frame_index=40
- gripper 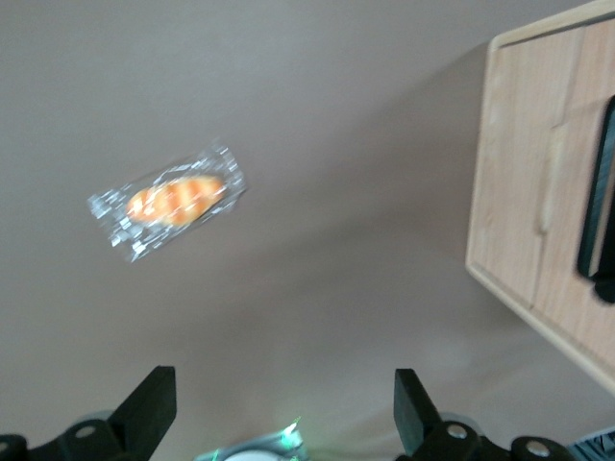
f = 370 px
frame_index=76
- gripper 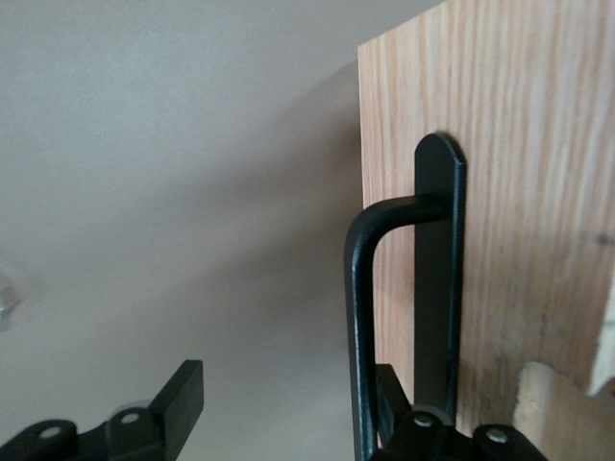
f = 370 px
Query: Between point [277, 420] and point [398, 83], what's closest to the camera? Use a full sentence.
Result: Between point [277, 420] and point [398, 83], the one more in the foreground is point [398, 83].
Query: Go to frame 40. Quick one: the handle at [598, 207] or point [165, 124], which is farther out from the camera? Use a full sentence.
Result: From the camera's viewpoint, the farther of point [165, 124] and the handle at [598, 207] is point [165, 124].
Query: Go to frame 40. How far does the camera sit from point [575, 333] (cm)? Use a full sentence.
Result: Point [575, 333] has a depth from the camera of 39.2 cm.
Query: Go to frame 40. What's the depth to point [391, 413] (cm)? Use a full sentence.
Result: The camera sees point [391, 413] at a depth of 69.0 cm.
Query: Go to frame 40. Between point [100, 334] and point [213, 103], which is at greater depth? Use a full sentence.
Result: Seen from the camera, of point [100, 334] and point [213, 103] the further one is point [100, 334].
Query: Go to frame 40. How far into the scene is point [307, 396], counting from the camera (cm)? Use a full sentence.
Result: The image puts point [307, 396] at a depth of 65.6 cm.
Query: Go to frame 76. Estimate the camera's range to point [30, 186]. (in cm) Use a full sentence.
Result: Seen from the camera, point [30, 186] lies at a depth of 31.8 cm.
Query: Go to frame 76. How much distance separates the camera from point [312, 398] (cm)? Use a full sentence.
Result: Point [312, 398] sits 45.1 cm from the camera.
